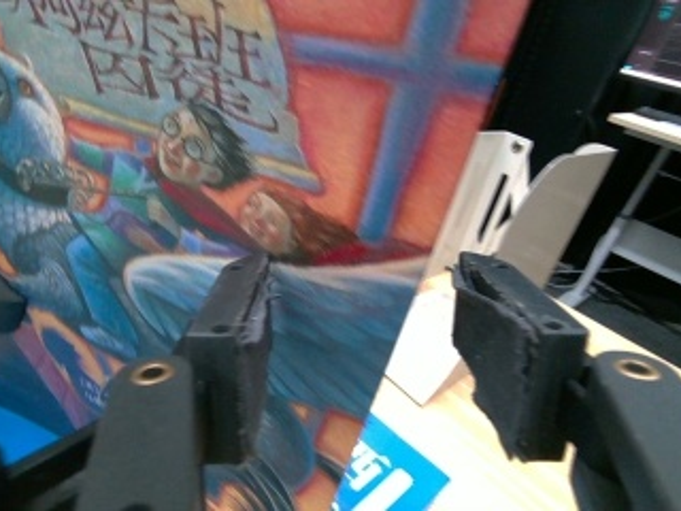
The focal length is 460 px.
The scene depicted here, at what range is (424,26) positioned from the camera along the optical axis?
0.270ft

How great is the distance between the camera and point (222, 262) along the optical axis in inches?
4.67

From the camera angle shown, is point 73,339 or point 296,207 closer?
point 296,207

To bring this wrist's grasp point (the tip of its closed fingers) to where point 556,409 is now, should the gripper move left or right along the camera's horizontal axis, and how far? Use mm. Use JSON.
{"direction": "right", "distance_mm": 28}

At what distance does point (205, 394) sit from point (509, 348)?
0.048 meters

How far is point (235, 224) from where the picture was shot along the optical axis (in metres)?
0.112

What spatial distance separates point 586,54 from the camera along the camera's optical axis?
5.134ft

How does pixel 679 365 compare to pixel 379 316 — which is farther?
pixel 679 365

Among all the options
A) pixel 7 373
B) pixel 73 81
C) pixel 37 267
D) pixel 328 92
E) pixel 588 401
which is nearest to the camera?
pixel 588 401

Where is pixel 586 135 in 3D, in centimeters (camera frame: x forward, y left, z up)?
(157.7, -82.5, 40.4)

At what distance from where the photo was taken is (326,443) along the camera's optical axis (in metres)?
0.127

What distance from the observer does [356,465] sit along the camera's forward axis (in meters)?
0.219

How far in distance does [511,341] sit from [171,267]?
3.55 inches

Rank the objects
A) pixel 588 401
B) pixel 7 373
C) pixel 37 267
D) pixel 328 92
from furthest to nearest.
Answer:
1. pixel 7 373
2. pixel 37 267
3. pixel 328 92
4. pixel 588 401

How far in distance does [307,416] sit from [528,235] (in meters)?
0.197

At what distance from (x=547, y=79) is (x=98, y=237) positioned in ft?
6.369

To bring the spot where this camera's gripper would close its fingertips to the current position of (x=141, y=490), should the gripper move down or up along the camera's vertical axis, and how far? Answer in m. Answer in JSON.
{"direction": "down", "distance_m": 0.017}

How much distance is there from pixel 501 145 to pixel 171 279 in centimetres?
31.9

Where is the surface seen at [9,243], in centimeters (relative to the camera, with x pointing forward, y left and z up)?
(14.8, 10.9, 0.4)

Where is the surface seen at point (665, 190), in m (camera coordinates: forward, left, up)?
(1.726, -1.188, 0.238)

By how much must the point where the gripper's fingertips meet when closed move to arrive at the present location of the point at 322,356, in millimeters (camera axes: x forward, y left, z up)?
(4, 10, -19)

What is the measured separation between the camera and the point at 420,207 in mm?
95

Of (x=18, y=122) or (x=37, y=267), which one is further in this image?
(x=37, y=267)

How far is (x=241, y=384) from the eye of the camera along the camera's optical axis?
6.9 centimetres

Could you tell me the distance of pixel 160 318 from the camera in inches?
5.31

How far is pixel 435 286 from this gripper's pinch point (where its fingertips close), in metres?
0.343
